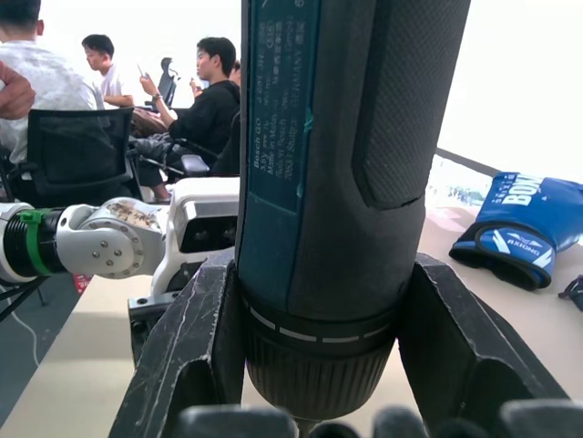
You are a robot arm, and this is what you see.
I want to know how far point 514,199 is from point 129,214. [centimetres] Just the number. 59
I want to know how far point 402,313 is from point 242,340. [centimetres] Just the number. 4
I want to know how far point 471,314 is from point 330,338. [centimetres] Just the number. 3
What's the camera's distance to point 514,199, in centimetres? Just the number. 60
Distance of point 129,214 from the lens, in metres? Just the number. 0.29
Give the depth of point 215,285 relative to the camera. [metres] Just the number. 0.07
